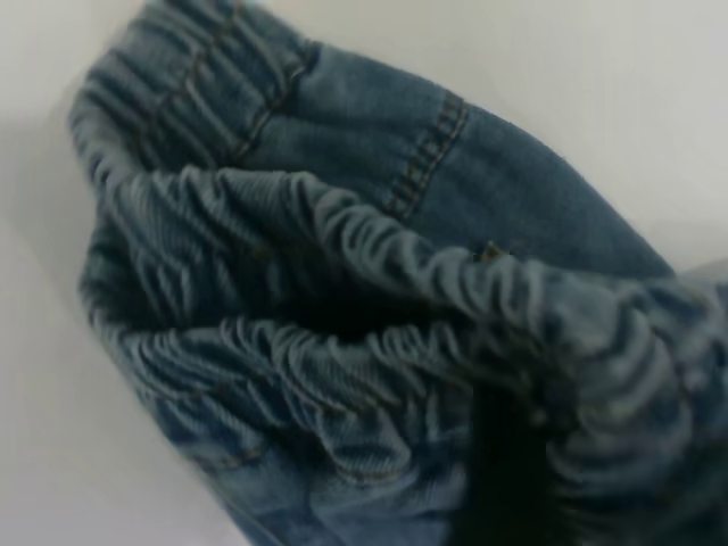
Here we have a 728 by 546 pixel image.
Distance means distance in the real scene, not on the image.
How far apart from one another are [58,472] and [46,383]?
0.98 inches

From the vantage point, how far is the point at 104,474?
19.8 cm

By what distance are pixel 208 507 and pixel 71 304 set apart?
0.237ft

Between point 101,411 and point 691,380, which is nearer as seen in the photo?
point 691,380

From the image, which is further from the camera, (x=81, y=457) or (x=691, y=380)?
(x=81, y=457)

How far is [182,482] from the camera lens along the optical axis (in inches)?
8.14

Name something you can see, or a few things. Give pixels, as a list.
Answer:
- waistband (341, 307)

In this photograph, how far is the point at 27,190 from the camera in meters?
0.19

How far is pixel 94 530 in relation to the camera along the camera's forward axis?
19.7cm

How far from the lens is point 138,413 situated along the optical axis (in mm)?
202

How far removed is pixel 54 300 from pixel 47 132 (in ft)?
0.15

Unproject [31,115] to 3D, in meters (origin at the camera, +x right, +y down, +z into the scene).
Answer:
(-0.092, -0.045, 0.190)

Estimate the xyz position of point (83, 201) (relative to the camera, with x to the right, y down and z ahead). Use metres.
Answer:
(-0.080, -0.022, 0.195)

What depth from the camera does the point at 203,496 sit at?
0.21m

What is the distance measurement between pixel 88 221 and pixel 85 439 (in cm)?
6.1

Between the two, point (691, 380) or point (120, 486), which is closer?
point (691, 380)

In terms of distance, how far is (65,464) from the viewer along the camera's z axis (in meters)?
0.19

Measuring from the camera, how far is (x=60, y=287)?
7.58 inches
